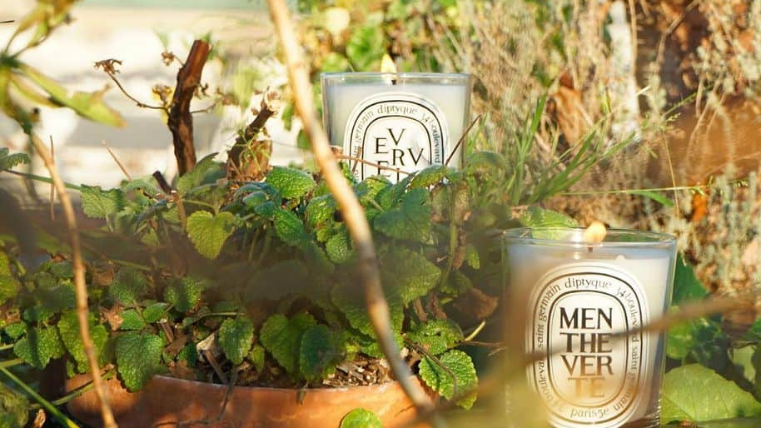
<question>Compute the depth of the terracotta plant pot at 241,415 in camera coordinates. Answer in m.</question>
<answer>0.770 metres</answer>
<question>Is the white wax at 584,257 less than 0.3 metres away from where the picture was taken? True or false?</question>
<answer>false</answer>
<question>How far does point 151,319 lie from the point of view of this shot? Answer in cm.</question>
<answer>79.0 centimetres</answer>
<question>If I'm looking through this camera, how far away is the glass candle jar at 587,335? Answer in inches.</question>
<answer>29.1 inches</answer>
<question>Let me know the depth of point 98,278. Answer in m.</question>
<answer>0.819 metres</answer>
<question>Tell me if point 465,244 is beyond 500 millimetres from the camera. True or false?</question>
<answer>true</answer>
